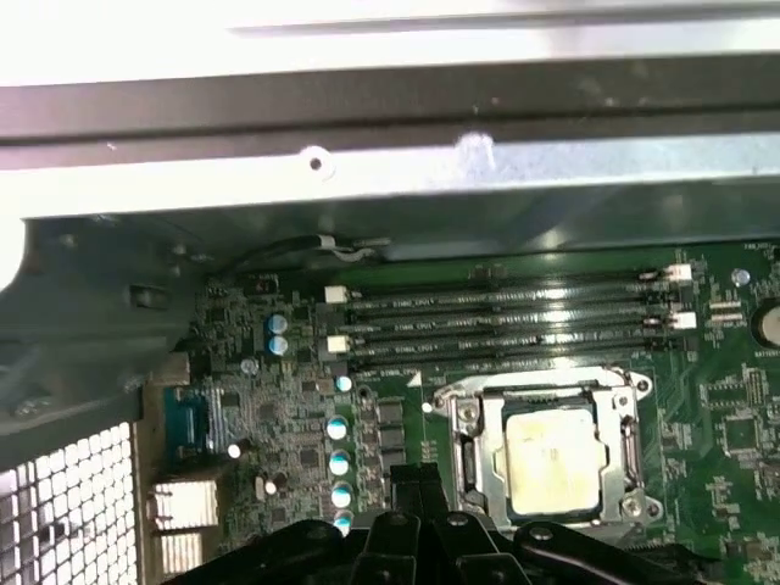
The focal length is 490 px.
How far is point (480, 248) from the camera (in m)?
0.21
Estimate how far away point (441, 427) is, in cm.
21.4
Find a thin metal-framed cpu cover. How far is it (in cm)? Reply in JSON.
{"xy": [549, 393], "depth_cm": 21.3}
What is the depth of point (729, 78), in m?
0.07
